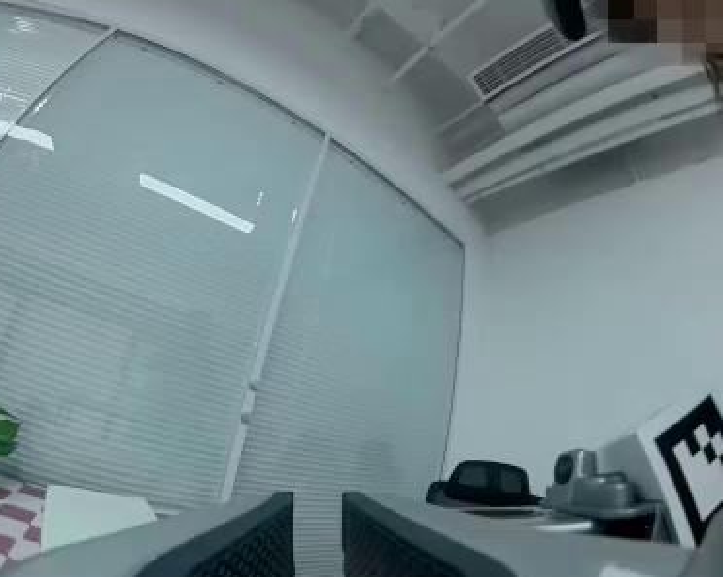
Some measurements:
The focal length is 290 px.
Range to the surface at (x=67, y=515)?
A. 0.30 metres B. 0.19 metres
A
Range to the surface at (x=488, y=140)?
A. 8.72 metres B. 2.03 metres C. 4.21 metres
B
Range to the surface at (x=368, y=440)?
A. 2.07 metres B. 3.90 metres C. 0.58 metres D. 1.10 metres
D
